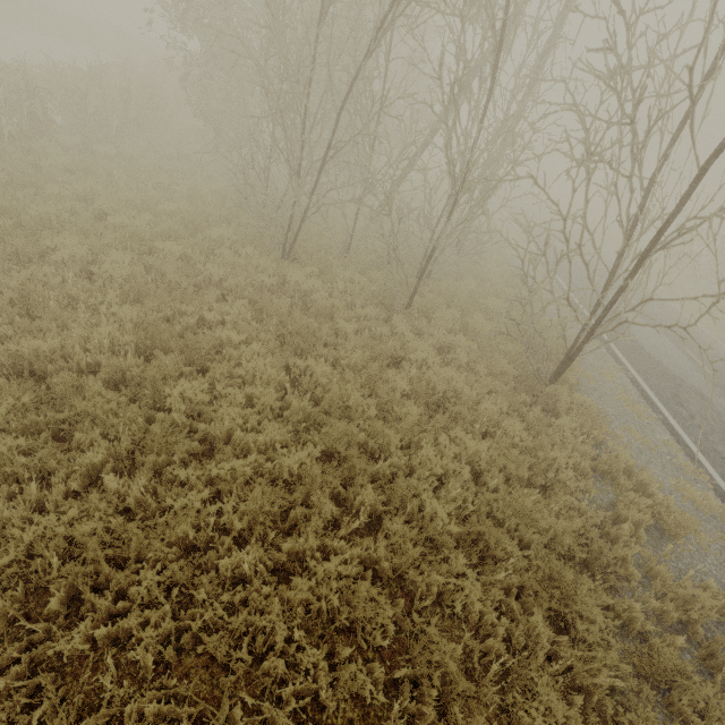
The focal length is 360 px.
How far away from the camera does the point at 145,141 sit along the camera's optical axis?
13125 millimetres

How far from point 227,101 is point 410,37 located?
15.2 metres

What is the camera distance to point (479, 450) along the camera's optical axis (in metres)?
6.16

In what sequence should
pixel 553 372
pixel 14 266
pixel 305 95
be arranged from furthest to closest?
1. pixel 553 372
2. pixel 305 95
3. pixel 14 266

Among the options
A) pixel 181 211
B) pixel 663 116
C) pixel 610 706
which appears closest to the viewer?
pixel 610 706

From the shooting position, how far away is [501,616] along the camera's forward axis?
4.38 metres

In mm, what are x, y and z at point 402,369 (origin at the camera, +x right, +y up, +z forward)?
(819, -150, 7383)

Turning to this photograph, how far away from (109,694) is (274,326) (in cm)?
549

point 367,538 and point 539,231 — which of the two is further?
point 539,231

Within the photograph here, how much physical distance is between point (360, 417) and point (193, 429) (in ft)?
8.69

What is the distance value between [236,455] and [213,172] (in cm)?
1227

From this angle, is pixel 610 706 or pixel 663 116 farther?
pixel 663 116

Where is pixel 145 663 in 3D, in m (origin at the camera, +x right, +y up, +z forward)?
(-1.91, -2.65, 3.19)

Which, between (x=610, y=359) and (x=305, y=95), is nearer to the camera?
(x=305, y=95)

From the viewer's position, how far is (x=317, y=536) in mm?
4375

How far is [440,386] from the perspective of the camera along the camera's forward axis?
6977mm

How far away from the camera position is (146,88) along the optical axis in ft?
49.0

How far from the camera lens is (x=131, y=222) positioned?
8.32 metres

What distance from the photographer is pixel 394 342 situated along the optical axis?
7.81 meters

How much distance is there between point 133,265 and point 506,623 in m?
8.41

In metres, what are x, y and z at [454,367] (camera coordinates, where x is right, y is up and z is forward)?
(1.93, -0.11, 7.59)

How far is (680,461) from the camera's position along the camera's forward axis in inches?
309
